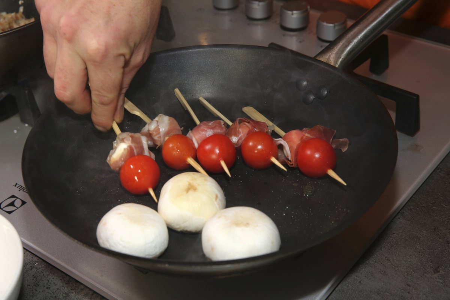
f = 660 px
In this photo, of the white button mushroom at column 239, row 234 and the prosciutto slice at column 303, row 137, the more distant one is the prosciutto slice.
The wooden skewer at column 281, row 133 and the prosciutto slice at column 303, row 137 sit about 1.0 inches from each other.
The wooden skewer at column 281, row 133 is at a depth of 19.7 inches.
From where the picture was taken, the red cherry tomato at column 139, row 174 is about 17.9 inches away.
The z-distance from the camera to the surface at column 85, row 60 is 17.6 inches.
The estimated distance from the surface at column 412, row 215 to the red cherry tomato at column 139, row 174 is 8.0 inches.
